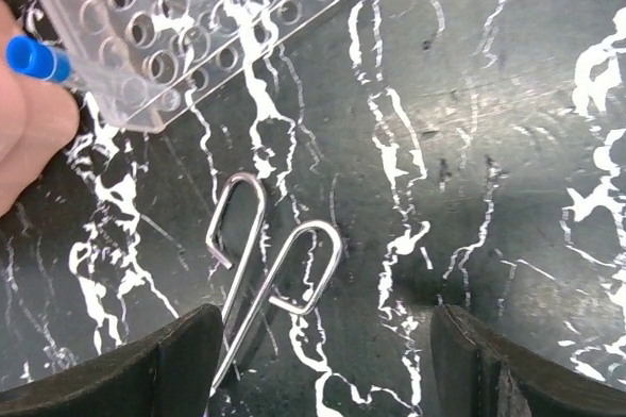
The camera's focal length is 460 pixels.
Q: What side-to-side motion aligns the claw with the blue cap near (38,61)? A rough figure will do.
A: left: 10 cm
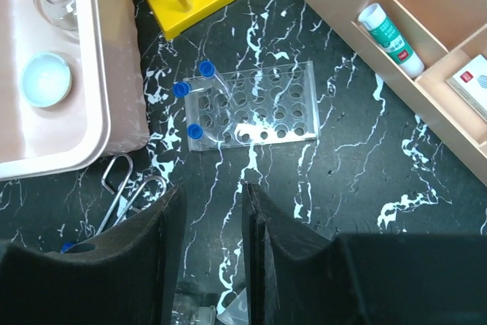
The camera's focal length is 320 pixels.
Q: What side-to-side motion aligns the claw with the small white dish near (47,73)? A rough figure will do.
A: left: 21 cm
